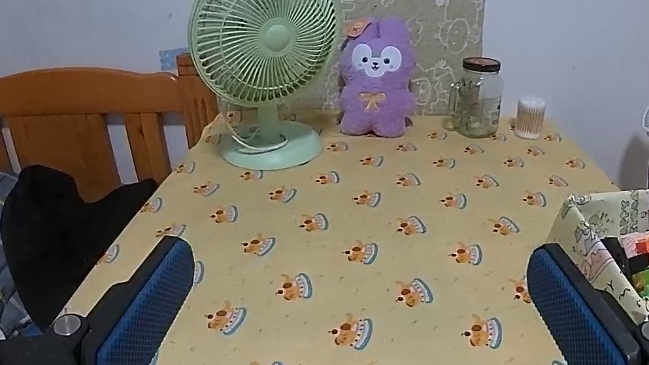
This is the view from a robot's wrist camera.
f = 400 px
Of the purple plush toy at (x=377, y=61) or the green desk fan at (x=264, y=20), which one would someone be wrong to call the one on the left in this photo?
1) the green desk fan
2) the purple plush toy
2)
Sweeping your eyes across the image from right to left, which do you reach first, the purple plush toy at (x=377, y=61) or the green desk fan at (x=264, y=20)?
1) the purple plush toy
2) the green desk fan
1)
